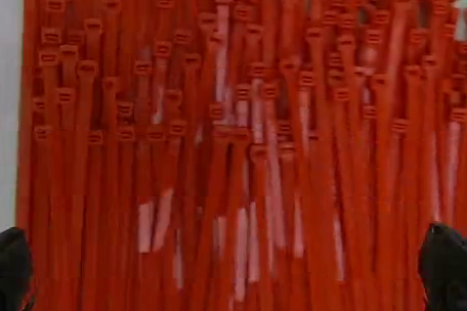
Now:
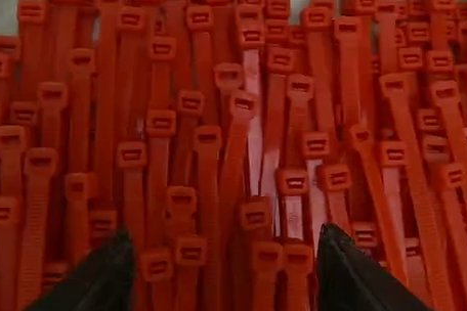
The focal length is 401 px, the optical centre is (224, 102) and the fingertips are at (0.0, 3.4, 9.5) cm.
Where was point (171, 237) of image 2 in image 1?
[165, 118]
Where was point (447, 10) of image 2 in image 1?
out of view
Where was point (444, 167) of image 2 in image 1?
[337, 89]
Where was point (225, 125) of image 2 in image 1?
[203, 53]
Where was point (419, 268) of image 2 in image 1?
[315, 148]
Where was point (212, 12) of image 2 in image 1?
out of view
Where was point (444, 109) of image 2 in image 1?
[344, 53]
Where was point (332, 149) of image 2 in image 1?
[269, 73]
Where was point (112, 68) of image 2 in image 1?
[131, 11]
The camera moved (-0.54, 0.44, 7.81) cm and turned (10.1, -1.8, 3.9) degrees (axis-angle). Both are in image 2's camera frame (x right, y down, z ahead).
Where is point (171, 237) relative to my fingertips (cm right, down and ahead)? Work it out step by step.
Match in image 1: (165, 118)
Lens distortion: small
Corrected for the turn = (165, 118) rotated by (-10.1, 1.8, -3.9) degrees = (180, 193)
Shift in y = 193 − 237 = -44 px
Pixels from centre = 193 − 102 = 91 px
Depth = (focal length × move down − pixels from centre × move ahead) ÷ shift = (401 × 0.44 − 91 × 7.81) ÷ (-44) = (176.44 − 710.71) ÷ (-44) = -534.27 ÷ (-44) = 12.1 cm
Right of the camera = (x − centre x) × depth ÷ focal length = (171 − 224) × 12.1 ÷ 401 = -1.6 cm
Down from the camera = (y − centre y) × depth ÷ focal length = (237 − 102) × 12.1 ÷ 401 = 4.1 cm
From the fingertips = (right, down, depth) − fingertips = (-1.6, 4.1, 12.1) − (0.0, 3.4, 9.5) = (-1.6, 0.7, 2.6) cm
Between the fingers? no
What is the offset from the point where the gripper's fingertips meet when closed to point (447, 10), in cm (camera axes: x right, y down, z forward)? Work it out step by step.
Match in image 1: out of view, so can't triangulate
Depth by eye ≈ 14.8 cm
Right of the camera = (x − centre x) × depth ÷ focal length = (447 − 224) × 14.8 ÷ 401 = 8.2 cm
Down from the camera = (y − centre y) × depth ÷ focal length = (10 − 102) × 14.8 ÷ 401 = -3.4 cm
From the fingertips = (right, down, depth) − fingertips = (8.2, -3.4, 14.8) − (0.0, 3.4, 9.5) = (8.2, -6.8, 5.3) cm
Between the fingers? no
